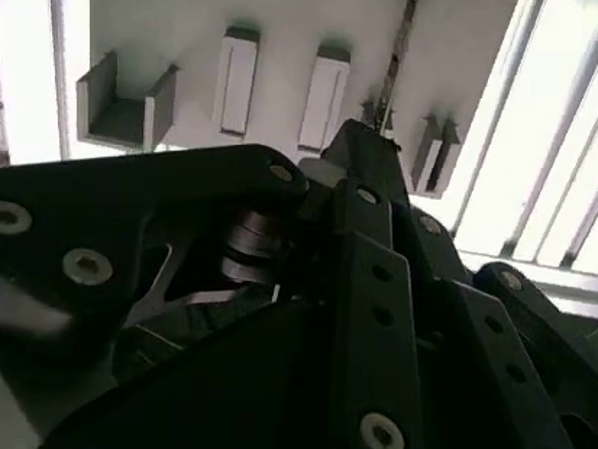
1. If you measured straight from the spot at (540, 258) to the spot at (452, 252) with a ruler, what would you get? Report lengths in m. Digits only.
0.270
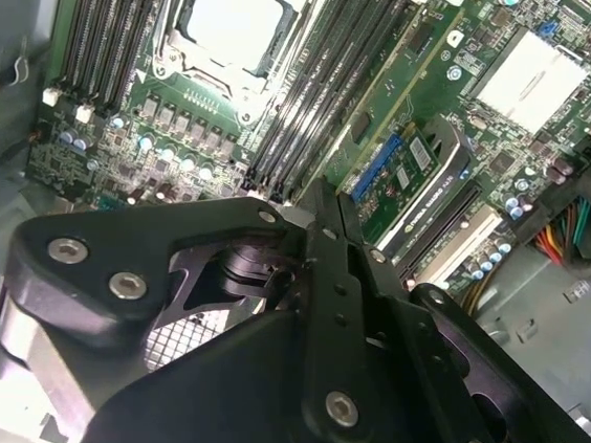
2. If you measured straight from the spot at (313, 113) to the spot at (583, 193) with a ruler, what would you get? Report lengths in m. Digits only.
0.161
